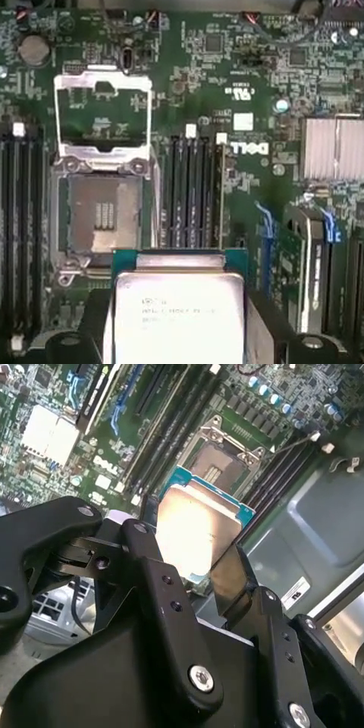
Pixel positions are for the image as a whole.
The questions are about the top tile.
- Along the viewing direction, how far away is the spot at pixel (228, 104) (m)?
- 0.334 m
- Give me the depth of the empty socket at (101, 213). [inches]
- 13.1 in
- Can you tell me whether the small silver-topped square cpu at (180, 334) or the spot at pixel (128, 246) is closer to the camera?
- The small silver-topped square cpu at (180, 334)
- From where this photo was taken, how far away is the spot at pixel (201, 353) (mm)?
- 158 mm
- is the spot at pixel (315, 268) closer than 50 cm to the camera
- Yes
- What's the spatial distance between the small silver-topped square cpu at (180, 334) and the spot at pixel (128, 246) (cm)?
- 18.3 cm
